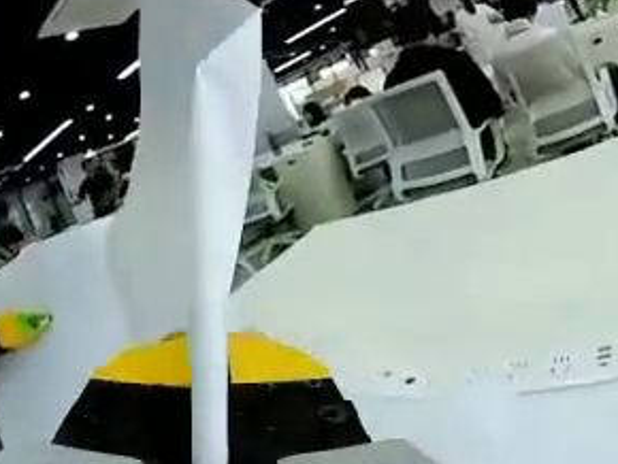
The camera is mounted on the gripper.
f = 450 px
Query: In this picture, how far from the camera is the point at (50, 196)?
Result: It's roughly 446.8cm from the lens.
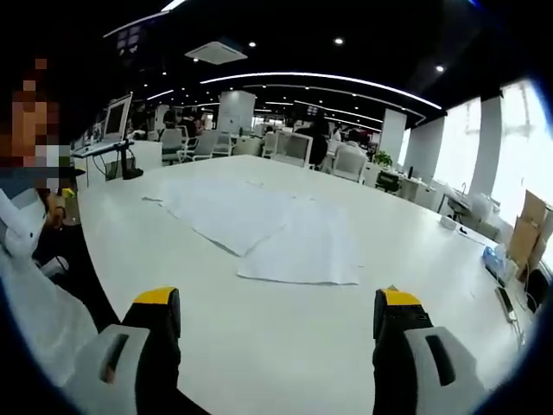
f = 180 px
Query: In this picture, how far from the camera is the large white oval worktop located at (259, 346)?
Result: It's roughly 16.1cm from the lens.
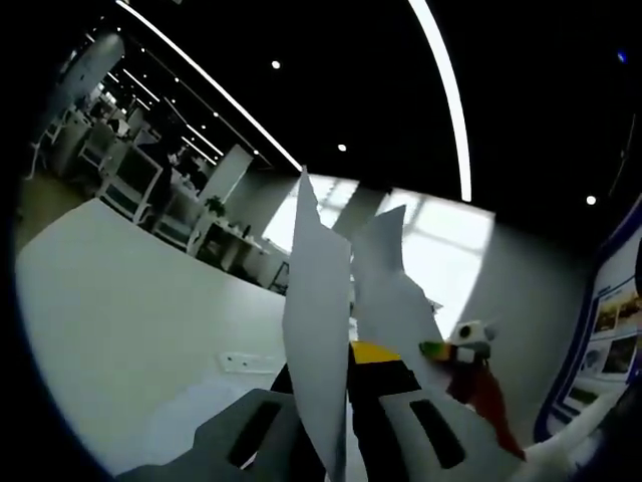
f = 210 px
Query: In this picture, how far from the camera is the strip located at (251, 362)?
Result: It's roughly 36.0cm from the lens.
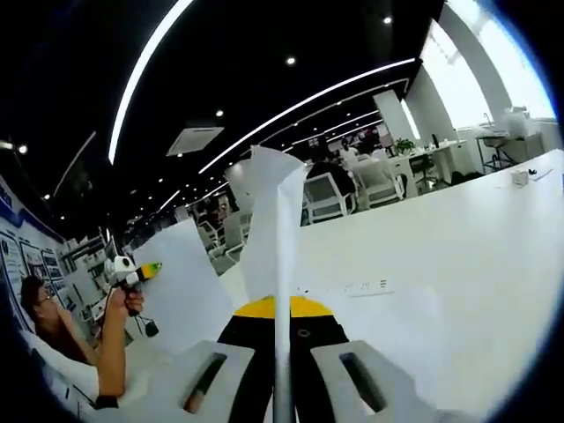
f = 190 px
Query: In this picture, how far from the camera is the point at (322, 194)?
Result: It's roughly 211.9cm from the lens.
